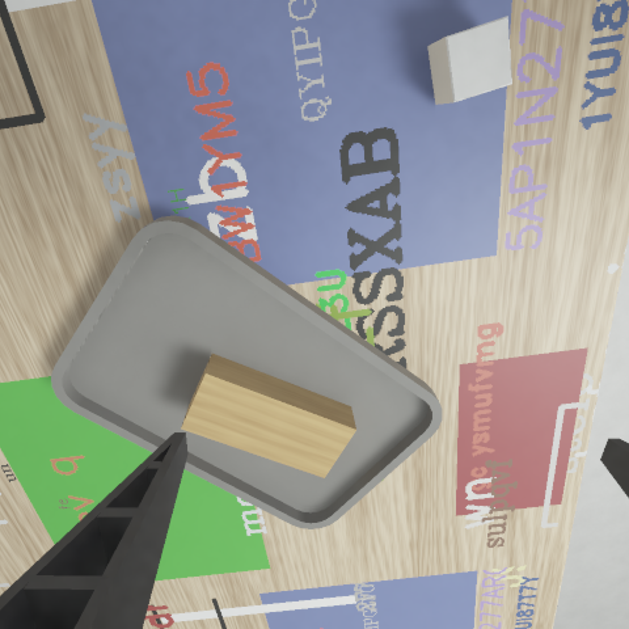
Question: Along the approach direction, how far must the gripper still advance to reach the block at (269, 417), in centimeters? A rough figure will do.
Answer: 9 cm

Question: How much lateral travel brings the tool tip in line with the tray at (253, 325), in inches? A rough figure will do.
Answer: left: 2 in

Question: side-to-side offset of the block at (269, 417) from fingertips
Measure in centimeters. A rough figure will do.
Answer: left: 4 cm

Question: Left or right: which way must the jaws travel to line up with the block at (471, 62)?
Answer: right

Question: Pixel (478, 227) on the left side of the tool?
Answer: no

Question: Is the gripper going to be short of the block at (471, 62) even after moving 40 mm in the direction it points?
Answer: yes

